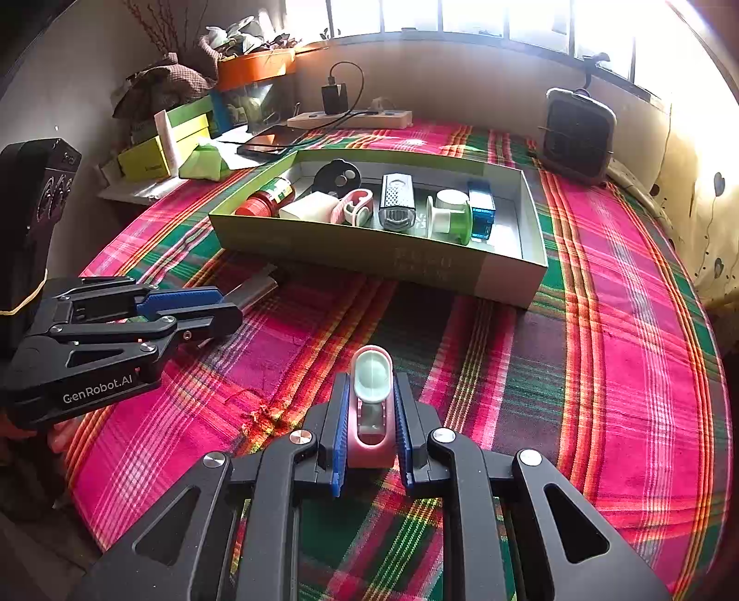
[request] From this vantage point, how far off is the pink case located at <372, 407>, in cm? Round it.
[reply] Approximately 10cm.
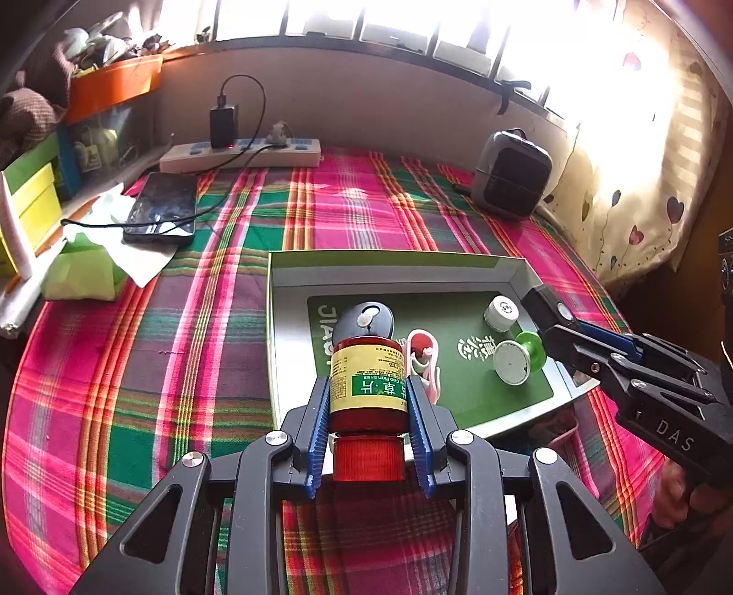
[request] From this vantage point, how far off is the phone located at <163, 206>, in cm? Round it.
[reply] Approximately 22cm.
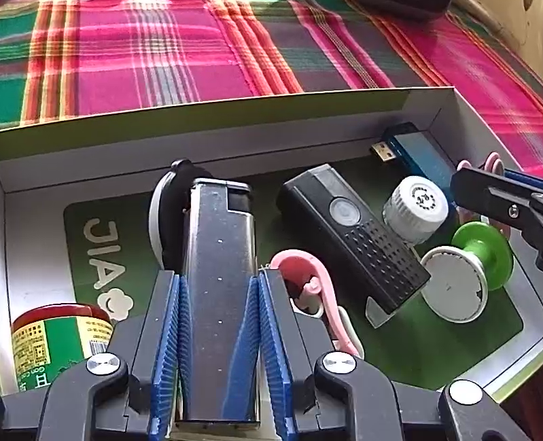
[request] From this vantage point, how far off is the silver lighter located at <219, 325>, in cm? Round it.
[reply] Approximately 11cm.
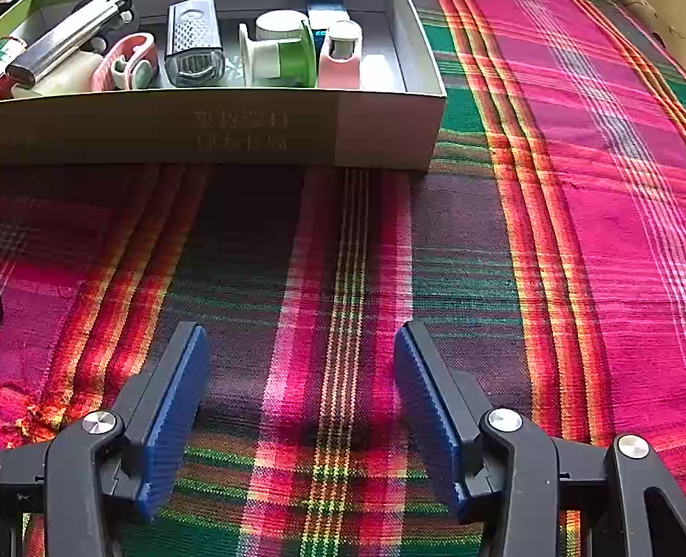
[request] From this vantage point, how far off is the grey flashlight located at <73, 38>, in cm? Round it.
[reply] Approximately 16cm.
